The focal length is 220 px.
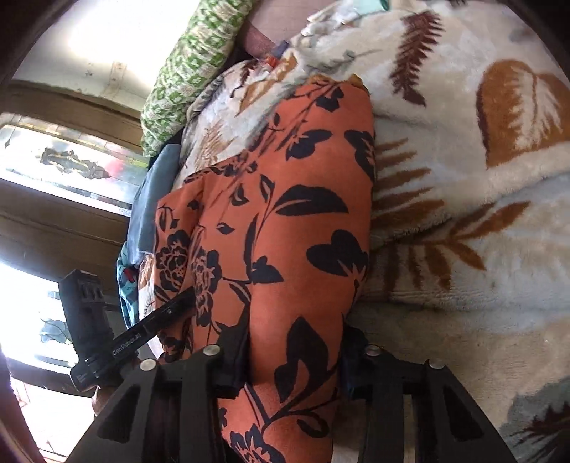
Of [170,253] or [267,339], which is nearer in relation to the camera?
[267,339]

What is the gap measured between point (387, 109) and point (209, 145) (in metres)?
0.366

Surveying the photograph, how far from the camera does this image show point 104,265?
82.1 cm

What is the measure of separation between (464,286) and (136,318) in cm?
74.1

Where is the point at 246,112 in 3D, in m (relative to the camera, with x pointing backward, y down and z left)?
(-0.327, -0.245, 0.076)

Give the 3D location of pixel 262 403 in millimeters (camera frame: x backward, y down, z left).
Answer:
(-78, 66, 12)

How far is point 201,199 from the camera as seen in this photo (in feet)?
0.727

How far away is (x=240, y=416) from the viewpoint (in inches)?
3.52

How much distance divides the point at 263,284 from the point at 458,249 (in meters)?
0.105

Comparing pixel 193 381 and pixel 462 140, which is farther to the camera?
pixel 462 140

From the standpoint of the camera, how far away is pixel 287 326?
8.3 centimetres

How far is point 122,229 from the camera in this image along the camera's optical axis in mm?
898

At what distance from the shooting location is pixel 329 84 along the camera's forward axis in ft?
0.387

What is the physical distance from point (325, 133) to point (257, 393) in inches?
5.25

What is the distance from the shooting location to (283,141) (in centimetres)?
12.5

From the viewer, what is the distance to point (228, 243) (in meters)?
0.151

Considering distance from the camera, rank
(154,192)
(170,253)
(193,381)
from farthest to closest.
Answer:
(154,192) → (170,253) → (193,381)

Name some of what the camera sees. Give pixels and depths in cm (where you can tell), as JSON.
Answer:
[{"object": "window", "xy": [53, 160]}, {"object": "blanket", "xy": [463, 177], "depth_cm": 9.6}]
